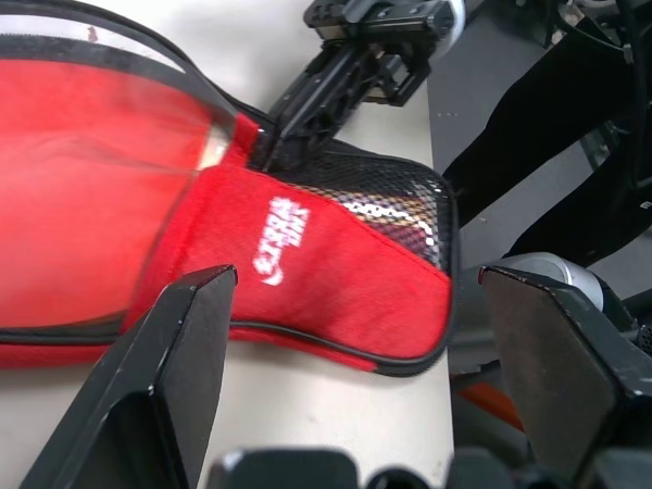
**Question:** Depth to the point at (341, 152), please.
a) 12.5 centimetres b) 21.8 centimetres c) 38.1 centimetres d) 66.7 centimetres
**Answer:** b) 21.8 centimetres

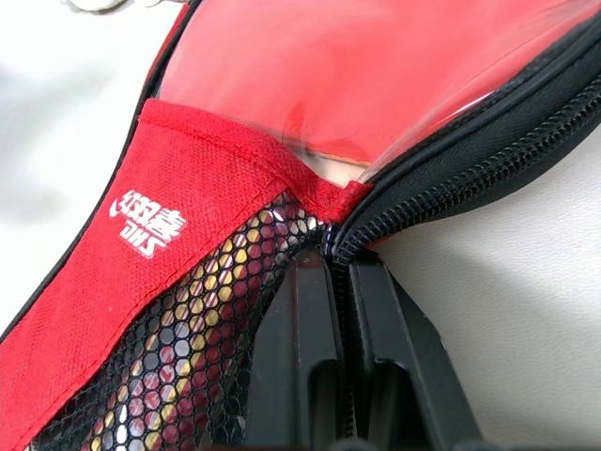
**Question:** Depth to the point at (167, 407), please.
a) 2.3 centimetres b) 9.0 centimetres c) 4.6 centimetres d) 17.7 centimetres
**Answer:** b) 9.0 centimetres

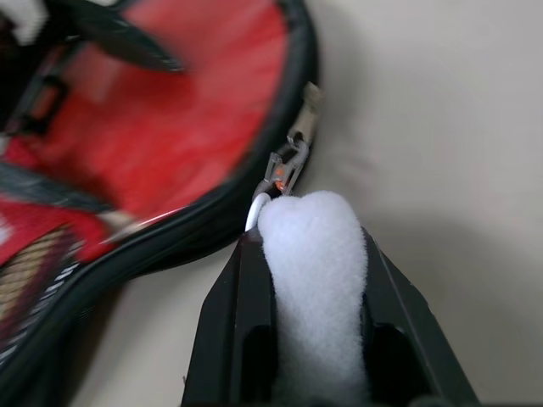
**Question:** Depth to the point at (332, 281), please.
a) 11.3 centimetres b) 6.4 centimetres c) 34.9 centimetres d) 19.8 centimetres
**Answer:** b) 6.4 centimetres

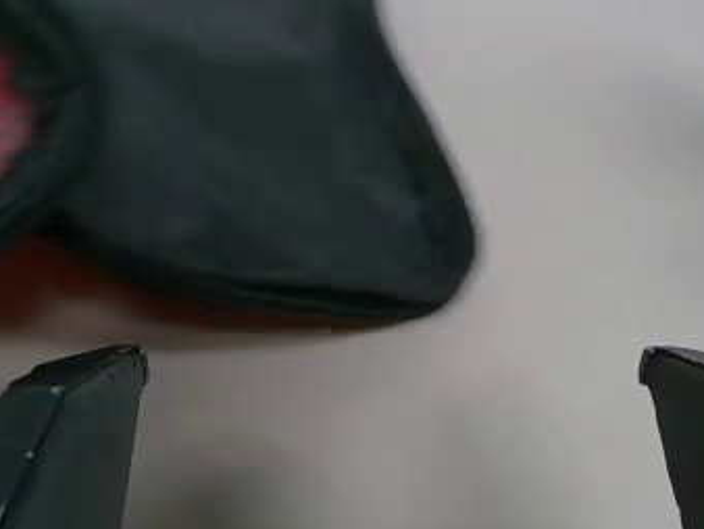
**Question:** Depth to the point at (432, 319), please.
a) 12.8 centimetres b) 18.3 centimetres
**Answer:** b) 18.3 centimetres

